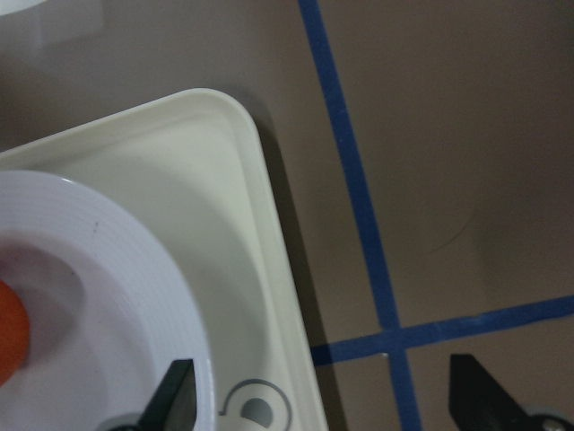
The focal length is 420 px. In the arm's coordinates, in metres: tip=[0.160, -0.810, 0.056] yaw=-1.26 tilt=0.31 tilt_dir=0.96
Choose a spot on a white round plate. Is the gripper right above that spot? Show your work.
White round plate: pixel (108, 300)
Going straight down, the gripper lands at: (332, 343)
Gap right in the picture ~ -0.119 m
Gap up in the picture ~ 0.022 m
Picture right, in the arm's axes = (cos(yaw), sin(yaw)) = (cos(-1.26), sin(-1.26)) = (0.306, -0.952)
Picture up, in the arm's axes = (-sin(yaw), cos(yaw)) = (0.952, 0.306)
Move = gap right * picture right + gap up * picture up = -0.119 * (0.306, -0.952) + 0.022 * (0.952, 0.306) = (-0.015, 0.120) m
Target = tip + move = (0.160, -0.810) + (-0.015, 0.120) = (0.145, -0.690) m
Distance to move = sqrt((-0.015)**2 + 0.120**2) = 0.121 m
Lined up (within 0.02 m)? 0.121 >= 0.02, so no
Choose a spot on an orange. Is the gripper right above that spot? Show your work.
Orange: pixel (14, 322)
Going straight down, the gripper lands at: (332, 343)
Gap right in the picture ~ -0.171 m
Gap up in the picture ~ 0.012 m
Picture right, in the arm's axes = (cos(yaw), sin(yaw)) = (cos(-1.26), sin(-1.26)) = (0.306, -0.952)
Picture up, in the arm's axes = (-sin(yaw), cos(yaw)) = (0.952, 0.306)
Move = gap right * picture right + gap up * picture up = -0.171 * (0.306, -0.952) + 0.012 * (0.952, 0.306) = (-0.041, 0.166) m
Target = tip + move = (0.160, -0.810) + (-0.041, 0.166) = (0.119, -0.644) m
Distance to move = sqrt((-0.041)**2 + 0.166**2) = 0.171 m
Lined up (within 0.02 m)? 0.171 >= 0.02, so no
